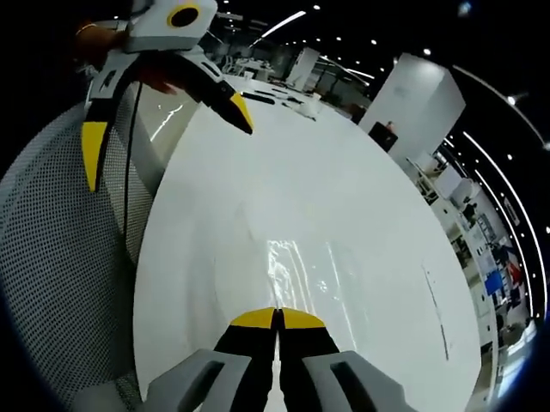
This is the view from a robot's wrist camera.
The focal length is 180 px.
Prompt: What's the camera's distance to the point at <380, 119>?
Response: The camera sees the point at <380, 119> at a depth of 202.7 centimeters.

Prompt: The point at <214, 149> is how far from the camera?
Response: In this image, the depth of the point at <214, 149> is roughly 32.5 centimeters.

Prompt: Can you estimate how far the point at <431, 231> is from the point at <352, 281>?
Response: Straight-line distance, the point at <352, 281> to the point at <431, 231>: 63.3 centimeters.

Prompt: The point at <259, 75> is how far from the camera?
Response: The point at <259, 75> has a depth from the camera of 358.6 centimeters.

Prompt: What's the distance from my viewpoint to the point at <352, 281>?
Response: Seen from the camera, the point at <352, 281> lies at a depth of 24.7 centimeters.

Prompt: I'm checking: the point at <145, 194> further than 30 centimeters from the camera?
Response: No.

